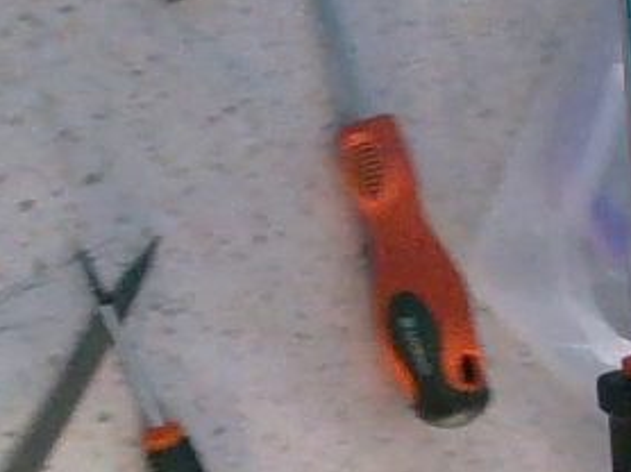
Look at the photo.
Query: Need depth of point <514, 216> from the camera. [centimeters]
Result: 33.9
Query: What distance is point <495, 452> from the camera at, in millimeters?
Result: 319
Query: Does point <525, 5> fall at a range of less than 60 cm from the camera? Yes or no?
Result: Yes
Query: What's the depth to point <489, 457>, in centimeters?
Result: 31.6
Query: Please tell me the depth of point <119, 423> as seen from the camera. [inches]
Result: 9.0
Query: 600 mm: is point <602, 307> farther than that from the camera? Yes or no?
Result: No
